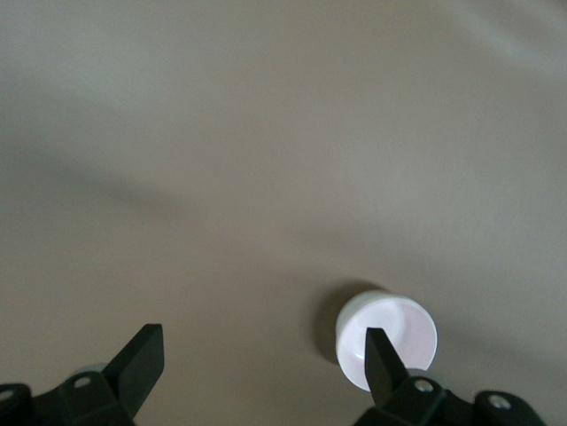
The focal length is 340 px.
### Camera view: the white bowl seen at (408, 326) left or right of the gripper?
right

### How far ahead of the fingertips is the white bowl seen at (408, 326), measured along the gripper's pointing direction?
about 23.7 cm

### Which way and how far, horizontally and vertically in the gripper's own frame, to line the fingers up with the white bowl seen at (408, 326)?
right 15.6 cm, down 8.9 cm

